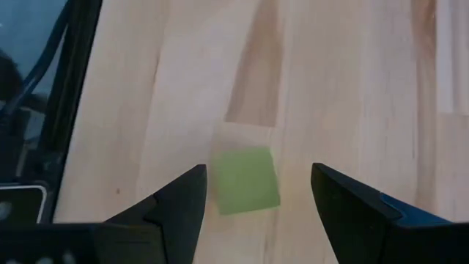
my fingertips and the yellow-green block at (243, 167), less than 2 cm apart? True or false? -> False
